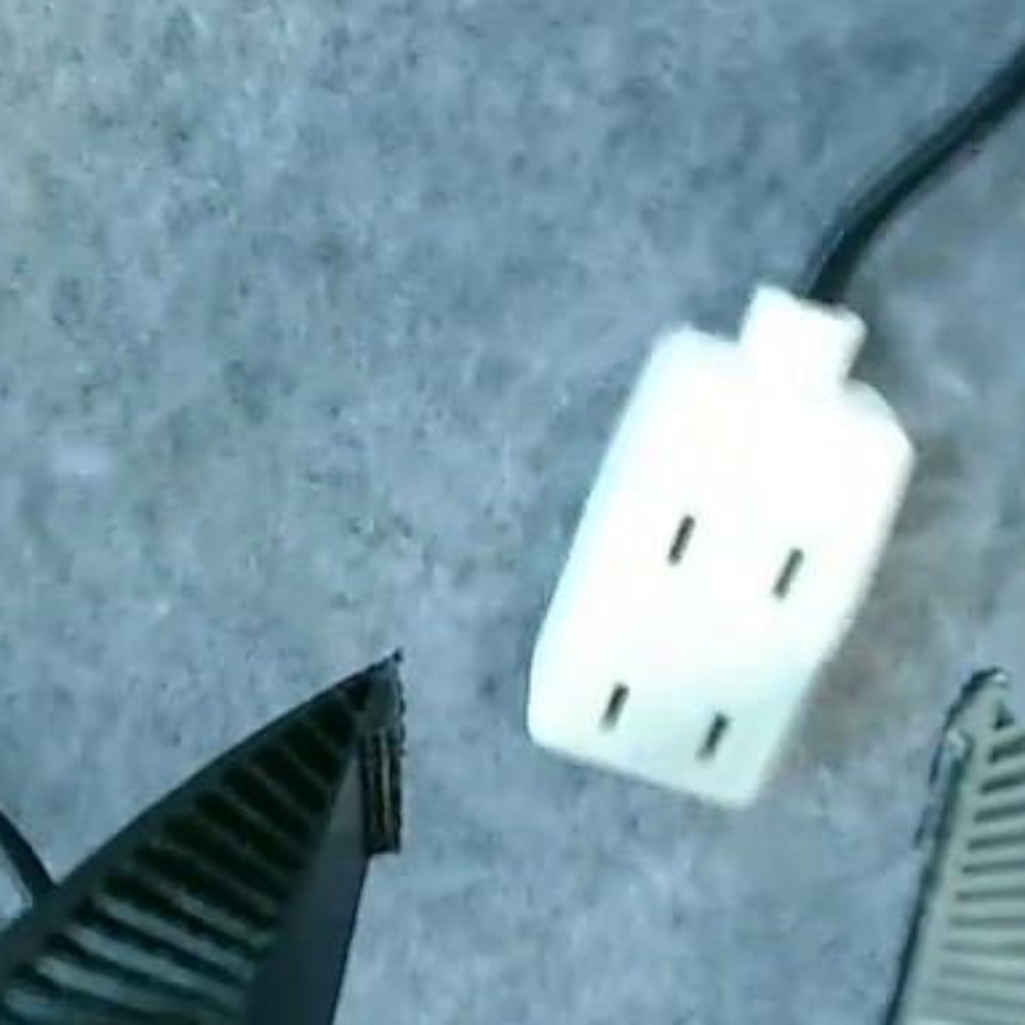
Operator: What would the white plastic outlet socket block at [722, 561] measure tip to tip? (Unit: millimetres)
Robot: about 55 millimetres
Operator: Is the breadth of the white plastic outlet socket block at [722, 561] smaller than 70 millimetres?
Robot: yes
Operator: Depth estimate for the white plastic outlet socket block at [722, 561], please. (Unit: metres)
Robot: about 0.127 metres
